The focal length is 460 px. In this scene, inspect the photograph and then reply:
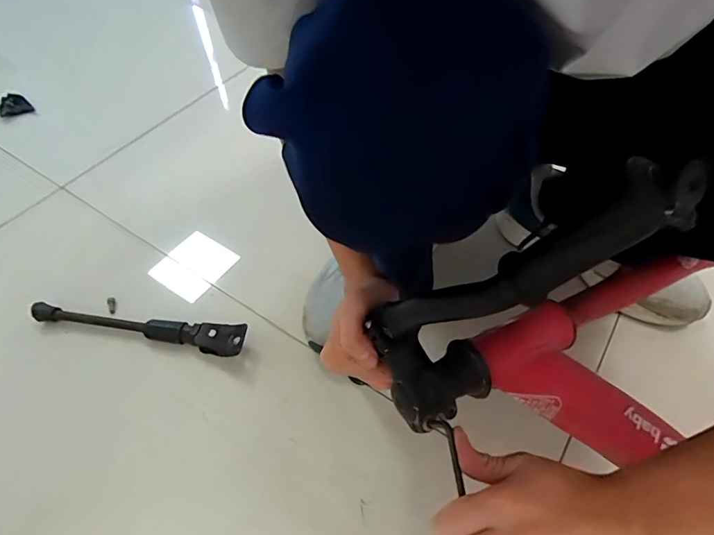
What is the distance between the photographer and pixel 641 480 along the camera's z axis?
0.274 metres

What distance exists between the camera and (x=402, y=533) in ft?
1.462

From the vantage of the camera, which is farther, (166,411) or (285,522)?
(166,411)

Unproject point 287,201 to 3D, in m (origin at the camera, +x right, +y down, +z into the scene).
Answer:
(-0.177, -0.168, 1.185)

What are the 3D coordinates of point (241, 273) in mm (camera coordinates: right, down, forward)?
(-279, 15, 1128)

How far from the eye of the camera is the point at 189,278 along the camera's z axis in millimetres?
999

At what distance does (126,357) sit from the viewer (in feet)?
1.836

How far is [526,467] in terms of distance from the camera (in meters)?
0.300

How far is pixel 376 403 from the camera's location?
20.46 inches

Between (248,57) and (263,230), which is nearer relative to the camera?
(248,57)

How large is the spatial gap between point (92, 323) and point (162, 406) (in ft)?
0.497

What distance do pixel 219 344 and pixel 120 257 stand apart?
428mm

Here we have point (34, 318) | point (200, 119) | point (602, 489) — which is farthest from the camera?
point (200, 119)

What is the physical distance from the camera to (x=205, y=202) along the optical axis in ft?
3.338

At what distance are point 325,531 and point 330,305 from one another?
0.233 metres

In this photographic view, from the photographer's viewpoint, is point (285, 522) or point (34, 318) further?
point (34, 318)

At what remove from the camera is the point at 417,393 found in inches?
13.38

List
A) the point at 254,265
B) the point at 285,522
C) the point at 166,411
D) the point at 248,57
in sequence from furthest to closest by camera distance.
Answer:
the point at 254,265 > the point at 166,411 > the point at 285,522 > the point at 248,57

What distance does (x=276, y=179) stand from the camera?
3.819 ft

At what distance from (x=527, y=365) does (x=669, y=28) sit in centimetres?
24.8

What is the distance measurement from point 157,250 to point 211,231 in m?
0.136

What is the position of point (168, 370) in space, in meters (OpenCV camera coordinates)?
(-0.222, 0.122, 0.549)

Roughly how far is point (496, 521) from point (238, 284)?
936 mm
